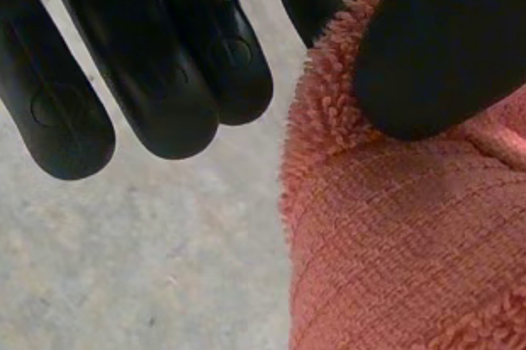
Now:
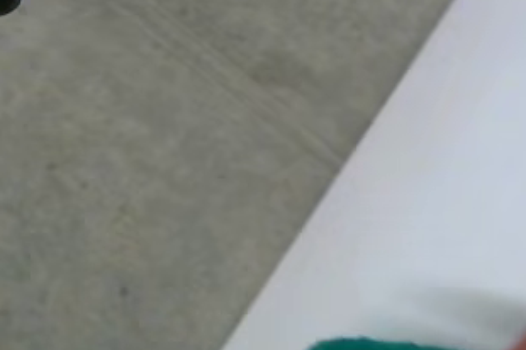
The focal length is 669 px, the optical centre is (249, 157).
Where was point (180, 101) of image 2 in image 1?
[262, 173]
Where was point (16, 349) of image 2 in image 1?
[41, 337]
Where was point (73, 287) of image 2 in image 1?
[110, 302]
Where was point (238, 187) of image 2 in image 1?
[283, 267]
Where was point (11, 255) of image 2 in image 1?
[69, 253]
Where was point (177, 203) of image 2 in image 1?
[226, 261]
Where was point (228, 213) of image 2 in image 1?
[266, 286]
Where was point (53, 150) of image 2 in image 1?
[139, 176]
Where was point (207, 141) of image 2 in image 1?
[272, 217]
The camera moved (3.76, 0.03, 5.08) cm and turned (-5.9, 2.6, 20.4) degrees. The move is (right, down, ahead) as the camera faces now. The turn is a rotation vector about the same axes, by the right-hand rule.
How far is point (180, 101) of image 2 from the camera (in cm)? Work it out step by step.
Match in image 1: (262, 173)
Lens distortion: small
With the camera's turn undone = (262, 173) rotated by (5.9, -2.6, -20.4) degrees = (225, 105)
Parallax in x = 225 - 180 = 45 px
Pixels from centre = 225 - 249 = -24 px
Depth = (focal length * move right - pixels from centre * move ahead) / parallax = (669 * 3.76 - (-24) * 5.08) / 45 = (2515.44 - (-121.92)) / 45 = 2637.36 / 45 = 58.6 cm
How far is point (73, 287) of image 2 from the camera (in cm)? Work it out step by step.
Match in image 1: (110, 302)
Lens distortion: small
With the camera's turn undone = (110, 302) rotated by (5.9, -2.6, -20.4) degrees = (129, 277)
Parallax in x = 129 - 73 = 56 px
Pixels from centre = 129 - 249 = -120 px
Depth = (focal length * move right - pixels from centre * move ahead) / parallax = (669 * 3.76 - (-120) * 5.08) / 56 = (2515.44 - (-609.6)) / 56 = 3125.04 / 56 = 55.8 cm
